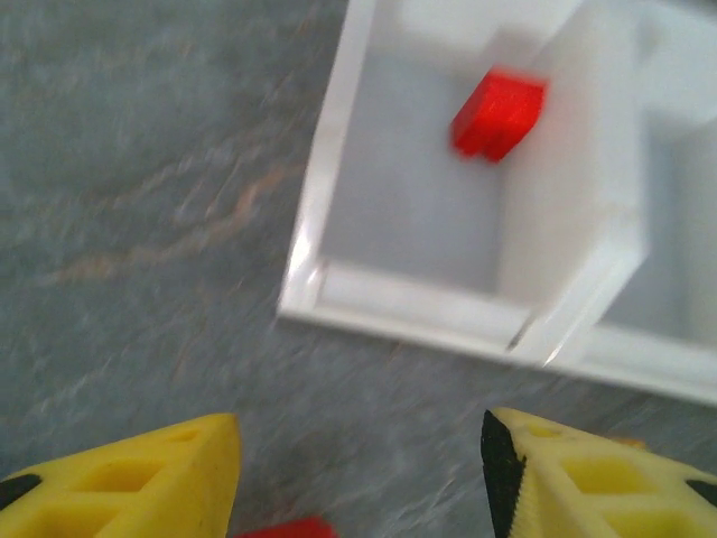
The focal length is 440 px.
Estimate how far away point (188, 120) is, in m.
0.229
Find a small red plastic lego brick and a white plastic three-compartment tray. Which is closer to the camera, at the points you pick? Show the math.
Small red plastic lego brick: pixel (504, 107), depth ≈ 22.0 cm
White plastic three-compartment tray: pixel (566, 257), depth ≈ 18.0 cm
Compare the depths: 18.0 < 22.0
Closer to the camera: white plastic three-compartment tray
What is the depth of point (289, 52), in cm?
25.3
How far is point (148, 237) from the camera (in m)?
0.209
